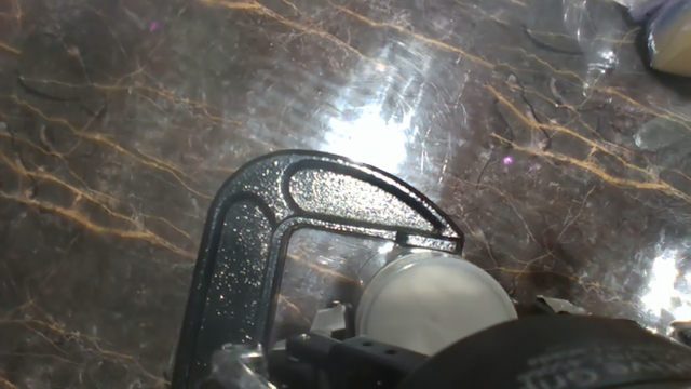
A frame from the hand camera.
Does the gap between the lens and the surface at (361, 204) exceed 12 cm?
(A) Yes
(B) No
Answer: (A) Yes
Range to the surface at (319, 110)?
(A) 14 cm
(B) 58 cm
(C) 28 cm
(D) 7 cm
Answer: (C) 28 cm
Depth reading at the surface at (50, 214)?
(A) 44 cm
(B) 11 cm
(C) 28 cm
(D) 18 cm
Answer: (C) 28 cm
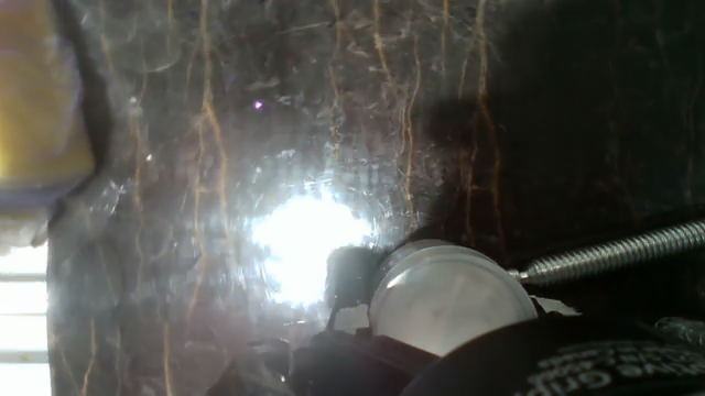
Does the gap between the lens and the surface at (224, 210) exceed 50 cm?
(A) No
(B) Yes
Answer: (A) No
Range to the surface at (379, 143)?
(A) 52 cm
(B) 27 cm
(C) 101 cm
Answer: (B) 27 cm
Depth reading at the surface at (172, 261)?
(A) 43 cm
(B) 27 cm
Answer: (B) 27 cm
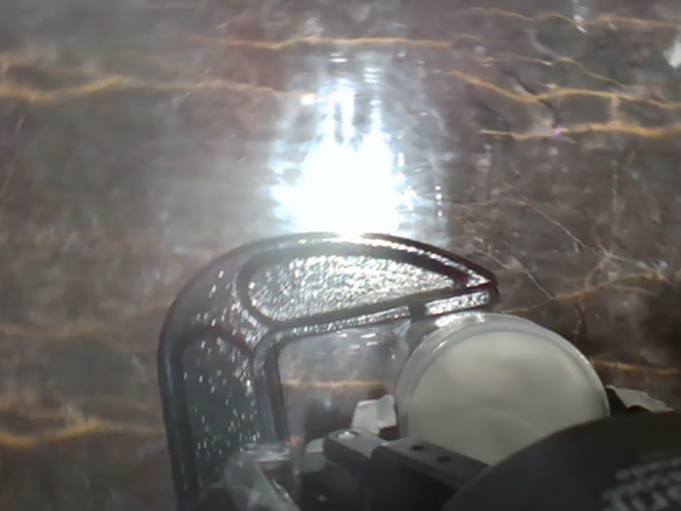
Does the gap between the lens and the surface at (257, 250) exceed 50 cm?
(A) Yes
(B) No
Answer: (B) No
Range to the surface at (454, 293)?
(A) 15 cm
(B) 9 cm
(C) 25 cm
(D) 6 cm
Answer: (C) 25 cm
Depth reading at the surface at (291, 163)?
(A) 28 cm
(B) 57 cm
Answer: (A) 28 cm
